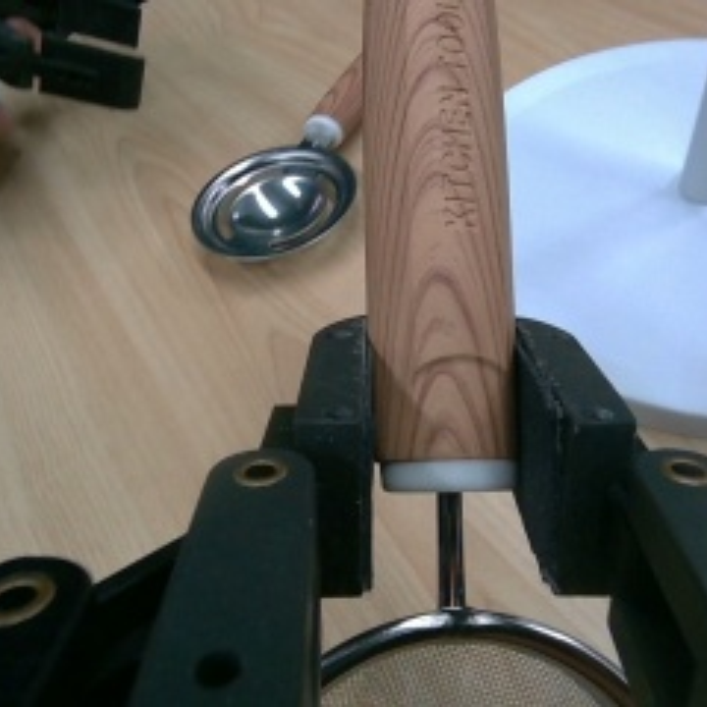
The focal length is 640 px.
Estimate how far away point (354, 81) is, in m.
0.307
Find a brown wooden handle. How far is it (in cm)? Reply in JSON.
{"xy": [437, 160], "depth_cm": 9.8}
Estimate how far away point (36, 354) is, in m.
0.260
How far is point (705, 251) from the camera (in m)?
0.228
